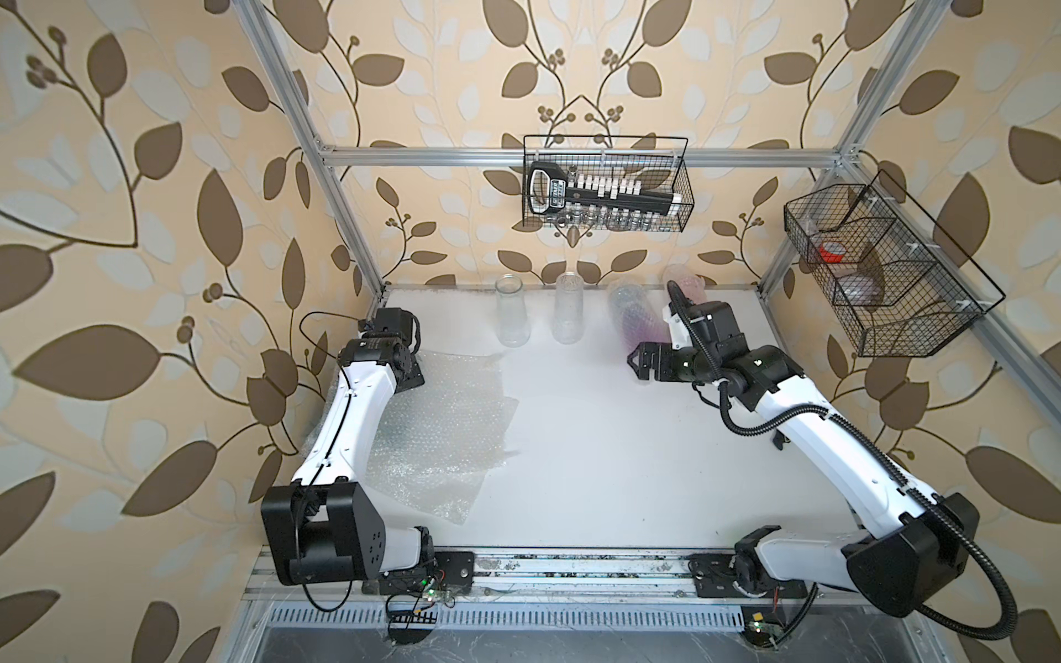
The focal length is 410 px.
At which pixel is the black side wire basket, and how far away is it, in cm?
(874, 255), 81.6 cm
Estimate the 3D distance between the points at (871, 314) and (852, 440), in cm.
56.7
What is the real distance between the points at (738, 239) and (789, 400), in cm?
76.1
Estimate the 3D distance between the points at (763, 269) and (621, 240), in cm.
44.8
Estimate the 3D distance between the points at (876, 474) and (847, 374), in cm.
62.2
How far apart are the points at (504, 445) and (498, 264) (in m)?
0.540
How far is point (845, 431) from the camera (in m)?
0.461
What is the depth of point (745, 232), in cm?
111.5
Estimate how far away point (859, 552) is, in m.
0.458
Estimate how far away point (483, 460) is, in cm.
87.8
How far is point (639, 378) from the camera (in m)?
0.701
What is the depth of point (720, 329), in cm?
57.7
